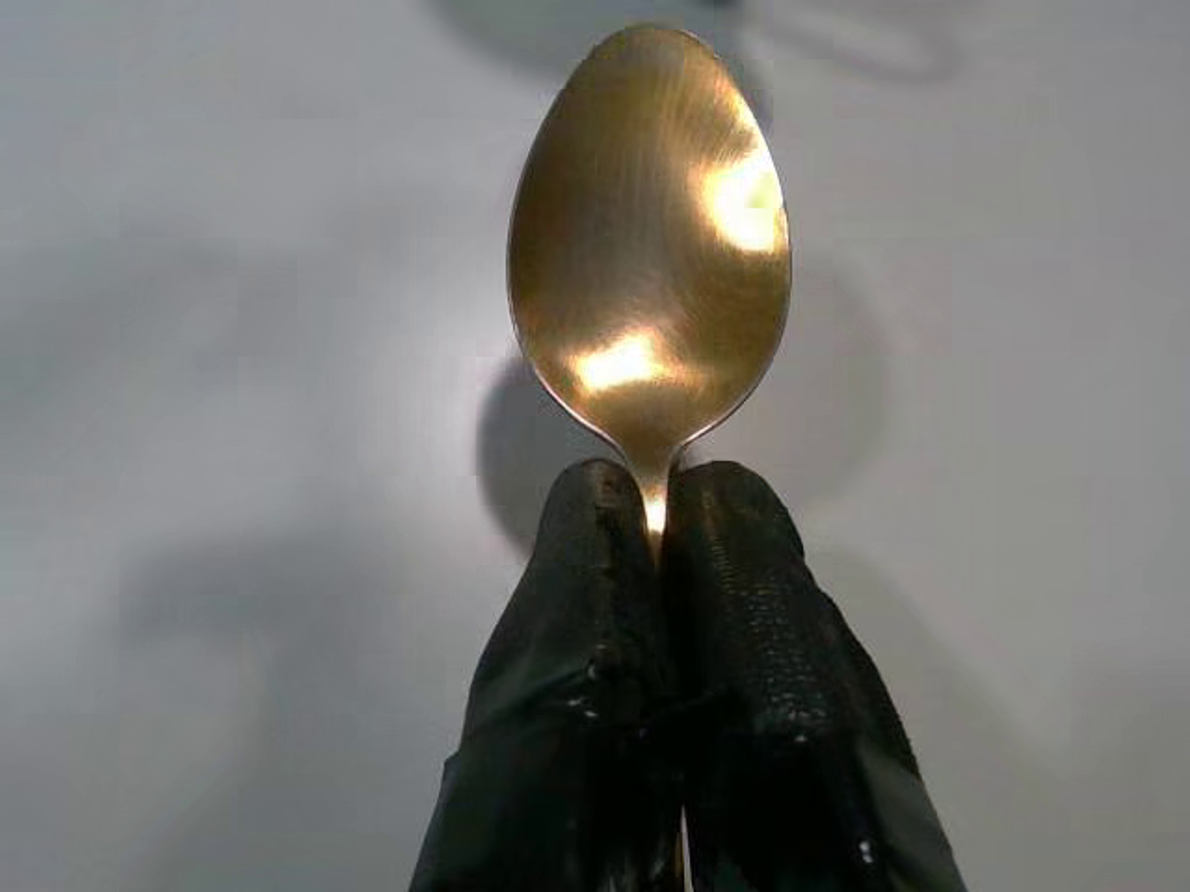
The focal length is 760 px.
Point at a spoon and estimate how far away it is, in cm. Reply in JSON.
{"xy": [651, 231], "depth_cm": 11.5}
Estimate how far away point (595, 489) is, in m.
0.09
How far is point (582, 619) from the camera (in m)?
0.06
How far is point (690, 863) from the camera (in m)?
0.07
